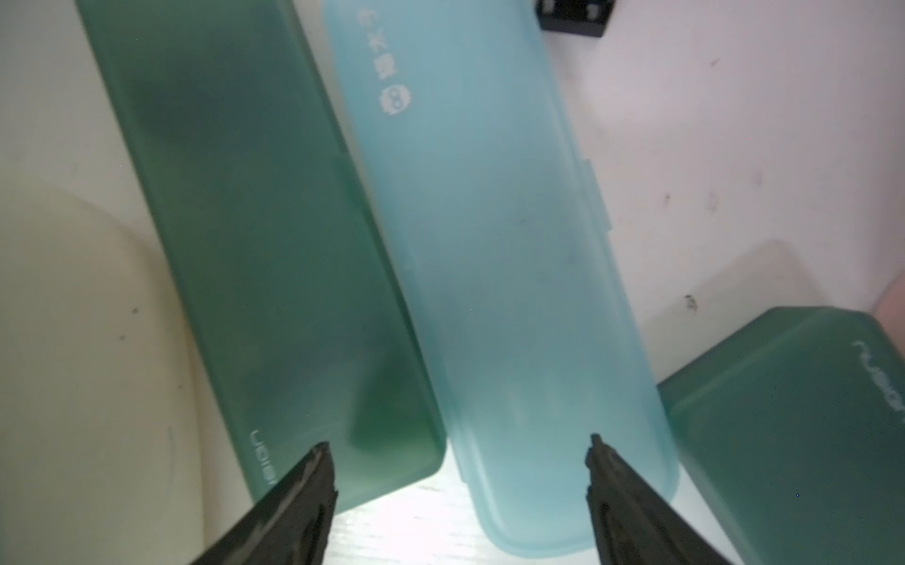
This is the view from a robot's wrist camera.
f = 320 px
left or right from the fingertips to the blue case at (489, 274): right
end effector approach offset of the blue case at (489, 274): 1.6 inches
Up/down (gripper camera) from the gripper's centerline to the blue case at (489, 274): up
